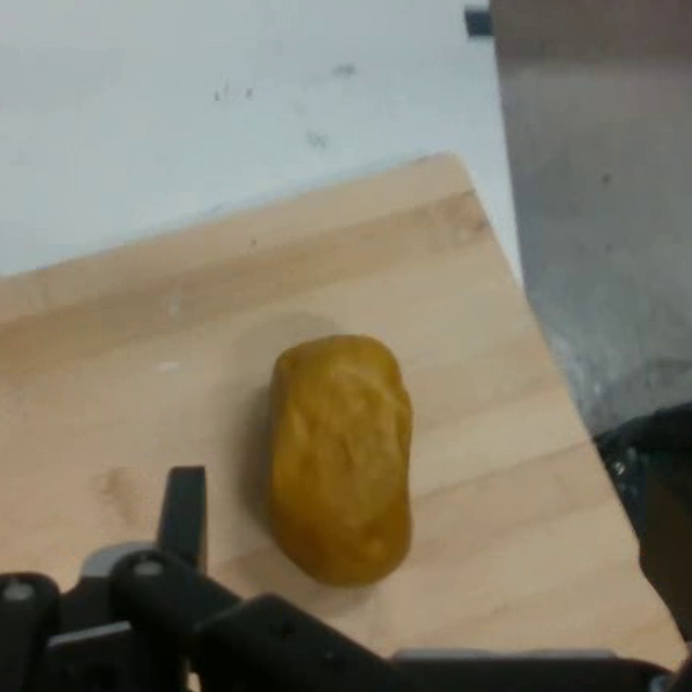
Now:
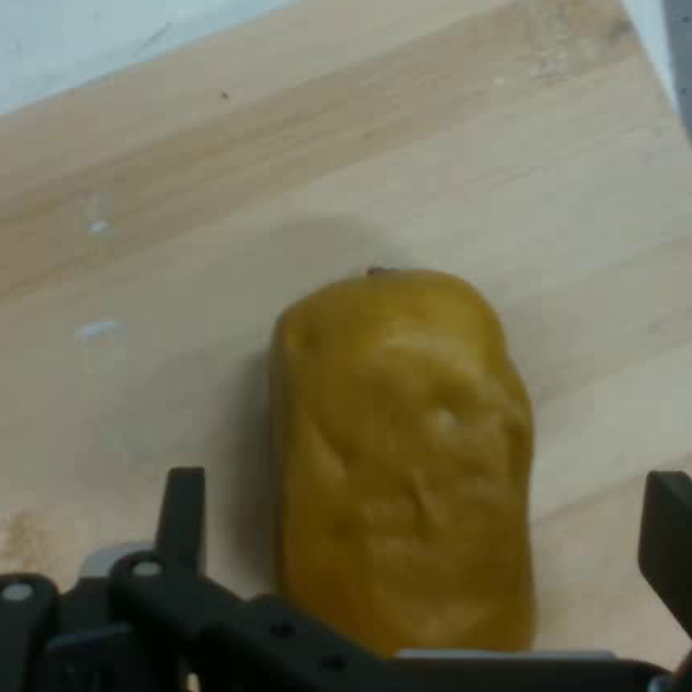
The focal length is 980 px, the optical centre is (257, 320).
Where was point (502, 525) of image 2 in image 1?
[393, 466]
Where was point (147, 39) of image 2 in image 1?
[207, 210]
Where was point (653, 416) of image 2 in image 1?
[494, 443]
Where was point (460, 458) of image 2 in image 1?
[372, 428]
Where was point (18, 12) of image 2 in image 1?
[134, 190]
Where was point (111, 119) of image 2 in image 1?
[186, 250]
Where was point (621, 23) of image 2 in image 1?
[482, 222]
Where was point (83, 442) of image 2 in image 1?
[156, 431]
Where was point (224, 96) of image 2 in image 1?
[254, 242]
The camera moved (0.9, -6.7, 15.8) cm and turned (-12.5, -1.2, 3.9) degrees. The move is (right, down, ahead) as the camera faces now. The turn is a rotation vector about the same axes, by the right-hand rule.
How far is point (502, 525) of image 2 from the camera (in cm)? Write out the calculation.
Match in image 1: (393, 466)
Lens distortion: small
With the camera's turn undone = (393, 466) rotated by (12.5, 1.2, -3.9) degrees = (415, 241)
Shift in y = 241 − 525 = -284 px
Pixels from centre = 241 − 320 = -79 px
Depth = (focal length × move down − pixels from centre × move ahead) / shift = (980 × (-6.7) − (-79) × 15.8) / (-284) = (-6566 − (-1248.2)) / (-284) = -5317.8 / (-284) = 18.7 cm
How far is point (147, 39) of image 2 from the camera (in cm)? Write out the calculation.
Match in image 1: (207, 210)
Lens distortion: small
With the camera's turn undone = (207, 210) rotated by (12.5, 1.2, -3.9) degrees = (210, -12)
Shift in x = 210 − 147 = 63 px
Pixels from centre = 210 − 257 = -47 px
Depth = (focal length × move right − pixels from centre × move ahead) / shift = (980 × 0.9 − (-47) × 15.8) / 63 = (882 − (-742.6)) / 63 = 1624.6 / 63 = 25.8 cm
